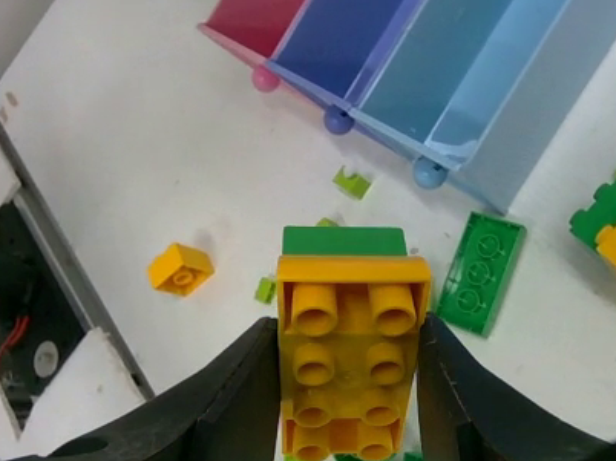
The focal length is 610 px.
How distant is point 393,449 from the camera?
14.9 cm

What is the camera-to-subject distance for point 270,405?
0.122 m

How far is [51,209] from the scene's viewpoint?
585 millimetres

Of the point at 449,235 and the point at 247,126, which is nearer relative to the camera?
the point at 449,235

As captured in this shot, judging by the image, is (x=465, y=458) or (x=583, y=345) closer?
(x=465, y=458)

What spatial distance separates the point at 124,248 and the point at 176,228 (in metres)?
0.059

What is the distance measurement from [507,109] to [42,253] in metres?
0.443

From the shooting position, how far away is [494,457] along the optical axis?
62mm

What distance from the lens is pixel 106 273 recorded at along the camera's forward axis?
1.693ft

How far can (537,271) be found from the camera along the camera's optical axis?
1.028 ft

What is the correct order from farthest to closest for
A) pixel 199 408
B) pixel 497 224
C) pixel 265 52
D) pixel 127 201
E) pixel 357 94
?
pixel 127 201 → pixel 265 52 → pixel 357 94 → pixel 497 224 → pixel 199 408

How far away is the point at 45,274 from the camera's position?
0.553 meters

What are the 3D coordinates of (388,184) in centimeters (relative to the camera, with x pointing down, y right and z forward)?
(-2.9, 5.1, 38.1)

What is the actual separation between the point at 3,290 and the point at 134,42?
24.8 cm

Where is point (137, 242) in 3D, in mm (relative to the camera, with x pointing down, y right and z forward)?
(10, -136, 504)

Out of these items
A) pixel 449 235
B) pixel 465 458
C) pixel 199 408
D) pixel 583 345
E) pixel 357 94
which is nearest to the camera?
pixel 465 458

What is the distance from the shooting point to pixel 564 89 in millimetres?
306

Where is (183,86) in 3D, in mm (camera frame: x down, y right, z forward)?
(-120, -103, 522)

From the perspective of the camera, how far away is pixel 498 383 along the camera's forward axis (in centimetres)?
9.4

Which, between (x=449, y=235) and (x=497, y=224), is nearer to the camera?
(x=497, y=224)

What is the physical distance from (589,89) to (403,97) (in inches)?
4.04

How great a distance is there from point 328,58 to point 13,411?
40.9cm

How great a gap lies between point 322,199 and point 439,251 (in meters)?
0.094
